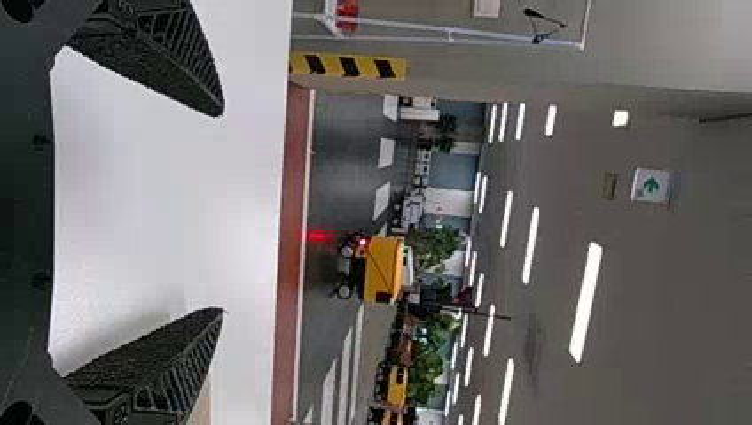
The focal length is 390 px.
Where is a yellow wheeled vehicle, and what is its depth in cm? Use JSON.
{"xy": [375, 266], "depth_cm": 440.5}
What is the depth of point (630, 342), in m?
3.020
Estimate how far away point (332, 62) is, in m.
2.025
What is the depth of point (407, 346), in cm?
1160.6
